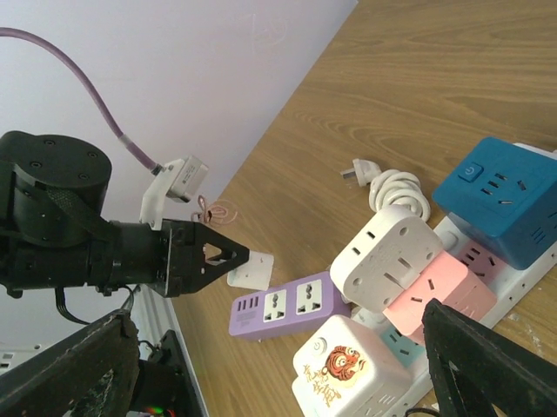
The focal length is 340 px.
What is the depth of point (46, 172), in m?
0.214
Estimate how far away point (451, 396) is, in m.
0.081
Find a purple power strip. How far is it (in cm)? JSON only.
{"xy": [298, 306], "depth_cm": 36.4}
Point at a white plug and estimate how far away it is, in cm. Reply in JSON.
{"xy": [384, 260], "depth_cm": 20.1}
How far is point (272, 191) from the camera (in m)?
0.560
